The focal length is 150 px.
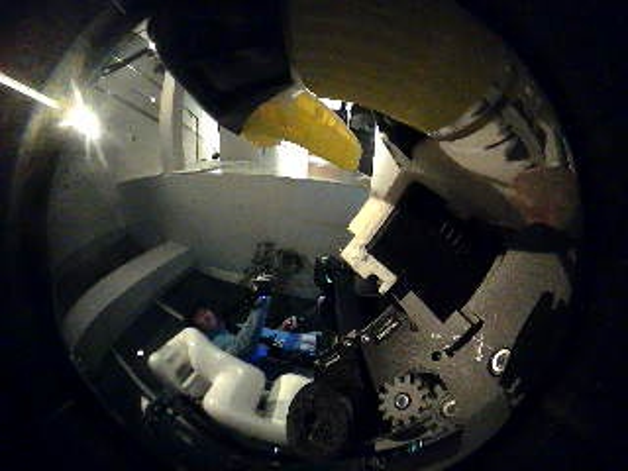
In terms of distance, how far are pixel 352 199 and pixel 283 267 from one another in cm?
139.1

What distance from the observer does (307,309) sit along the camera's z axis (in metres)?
2.262

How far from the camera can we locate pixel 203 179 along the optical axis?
1.870 meters

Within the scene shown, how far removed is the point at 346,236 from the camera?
1.953 metres

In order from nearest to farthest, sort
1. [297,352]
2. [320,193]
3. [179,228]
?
[297,352], [320,193], [179,228]

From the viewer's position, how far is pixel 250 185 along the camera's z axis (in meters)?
1.835

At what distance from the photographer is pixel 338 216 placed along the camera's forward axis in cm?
186.8

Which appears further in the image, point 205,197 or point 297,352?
point 205,197

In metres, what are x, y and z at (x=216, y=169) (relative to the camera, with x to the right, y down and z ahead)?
(-1.532, -1.001, 2.047)

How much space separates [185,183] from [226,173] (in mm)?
921

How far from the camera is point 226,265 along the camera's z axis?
2376mm

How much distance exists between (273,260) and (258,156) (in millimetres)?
2632

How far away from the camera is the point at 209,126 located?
133.38 inches

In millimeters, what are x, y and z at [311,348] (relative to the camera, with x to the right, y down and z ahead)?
(-8, 712, 773)

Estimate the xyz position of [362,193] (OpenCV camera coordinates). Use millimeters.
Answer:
(602, -469, 1738)

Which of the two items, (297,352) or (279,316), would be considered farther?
(279,316)

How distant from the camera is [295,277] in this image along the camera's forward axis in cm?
228.6

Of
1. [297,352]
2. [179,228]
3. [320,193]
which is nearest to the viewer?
[297,352]

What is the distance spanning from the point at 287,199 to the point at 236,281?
1779 millimetres

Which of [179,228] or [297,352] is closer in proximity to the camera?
[297,352]

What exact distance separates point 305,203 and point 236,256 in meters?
1.430

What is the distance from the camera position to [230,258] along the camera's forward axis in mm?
2301

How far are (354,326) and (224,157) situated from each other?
14.383 ft
